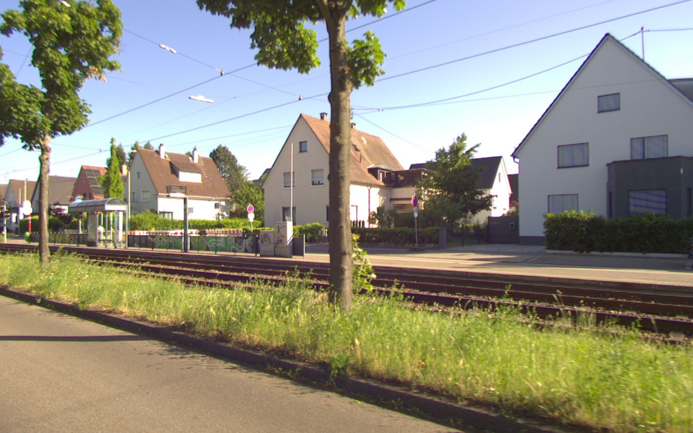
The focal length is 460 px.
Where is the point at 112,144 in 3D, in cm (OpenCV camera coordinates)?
(-2603, -784, 4959)

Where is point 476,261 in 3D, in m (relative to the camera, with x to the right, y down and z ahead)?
(5.69, 1.93, 21.02)

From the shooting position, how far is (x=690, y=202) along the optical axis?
2417 cm

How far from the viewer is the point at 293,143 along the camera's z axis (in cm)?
4093

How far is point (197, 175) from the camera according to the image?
59975 mm

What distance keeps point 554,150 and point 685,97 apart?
6.32 metres

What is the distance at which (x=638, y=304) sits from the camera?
946 centimetres

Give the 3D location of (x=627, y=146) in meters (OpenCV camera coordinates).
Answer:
(14.93, -3.62, 26.03)

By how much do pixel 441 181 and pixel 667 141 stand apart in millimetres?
13003

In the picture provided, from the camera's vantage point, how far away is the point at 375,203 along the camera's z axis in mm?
41636

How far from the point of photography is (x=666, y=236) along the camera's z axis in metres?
20.1

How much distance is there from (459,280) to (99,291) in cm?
877

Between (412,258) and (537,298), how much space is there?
13539 millimetres

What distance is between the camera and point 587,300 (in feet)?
33.7

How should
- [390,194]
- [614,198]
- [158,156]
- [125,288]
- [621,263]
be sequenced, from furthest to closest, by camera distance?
[158,156], [390,194], [614,198], [621,263], [125,288]

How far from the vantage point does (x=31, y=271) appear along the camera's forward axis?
11165 millimetres

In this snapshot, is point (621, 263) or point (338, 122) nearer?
point (338, 122)

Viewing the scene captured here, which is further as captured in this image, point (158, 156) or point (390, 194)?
point (158, 156)

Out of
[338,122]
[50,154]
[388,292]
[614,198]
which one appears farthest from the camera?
[614,198]

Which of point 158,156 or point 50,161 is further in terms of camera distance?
point 158,156

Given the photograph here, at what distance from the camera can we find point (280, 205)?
41643 mm

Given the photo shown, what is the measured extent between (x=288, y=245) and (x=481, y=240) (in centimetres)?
1717

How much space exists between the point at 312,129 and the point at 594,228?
24.8 metres
